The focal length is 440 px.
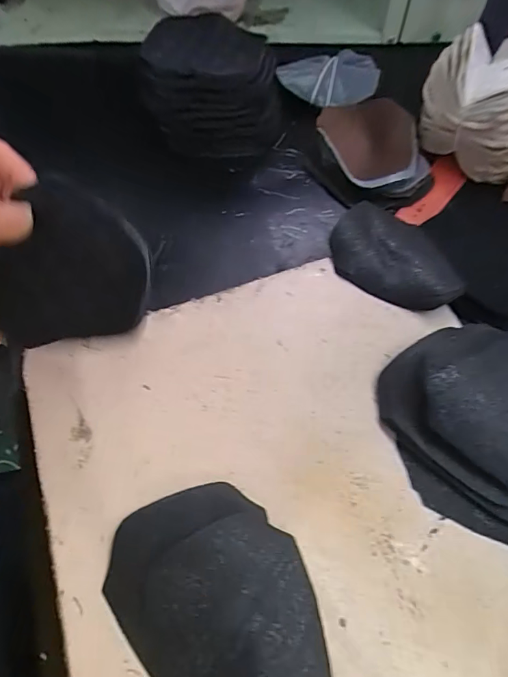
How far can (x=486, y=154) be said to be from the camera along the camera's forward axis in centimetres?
39.8

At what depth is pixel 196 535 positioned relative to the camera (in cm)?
23.4

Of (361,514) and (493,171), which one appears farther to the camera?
(493,171)

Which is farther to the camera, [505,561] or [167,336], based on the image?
[167,336]

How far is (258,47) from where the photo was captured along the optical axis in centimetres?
36.3

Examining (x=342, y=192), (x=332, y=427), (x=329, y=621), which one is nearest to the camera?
(x=329, y=621)

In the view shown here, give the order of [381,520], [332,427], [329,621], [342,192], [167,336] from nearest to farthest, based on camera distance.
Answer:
1. [329,621]
2. [381,520]
3. [332,427]
4. [167,336]
5. [342,192]

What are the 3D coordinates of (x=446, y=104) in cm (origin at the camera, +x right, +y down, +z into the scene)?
(17.3, -21.0, 39.6)

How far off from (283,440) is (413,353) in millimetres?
100

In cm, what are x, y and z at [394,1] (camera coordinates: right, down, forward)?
(16.4, -39.5, 51.7)

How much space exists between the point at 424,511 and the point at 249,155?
1.153ft

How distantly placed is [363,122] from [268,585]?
40.2cm

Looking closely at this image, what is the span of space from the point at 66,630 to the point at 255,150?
406mm

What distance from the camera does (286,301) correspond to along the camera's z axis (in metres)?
0.325

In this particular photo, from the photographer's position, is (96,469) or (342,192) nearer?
(96,469)

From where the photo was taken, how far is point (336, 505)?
25.6 cm

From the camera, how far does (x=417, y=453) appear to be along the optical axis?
0.263m

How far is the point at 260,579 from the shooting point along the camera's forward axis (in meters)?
0.229

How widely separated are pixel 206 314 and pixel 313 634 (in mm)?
203

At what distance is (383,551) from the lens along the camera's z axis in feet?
0.800

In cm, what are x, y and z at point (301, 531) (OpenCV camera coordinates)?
(2.6, 10.8, 24.7)

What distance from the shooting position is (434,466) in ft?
0.848

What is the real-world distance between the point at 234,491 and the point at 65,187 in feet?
0.642
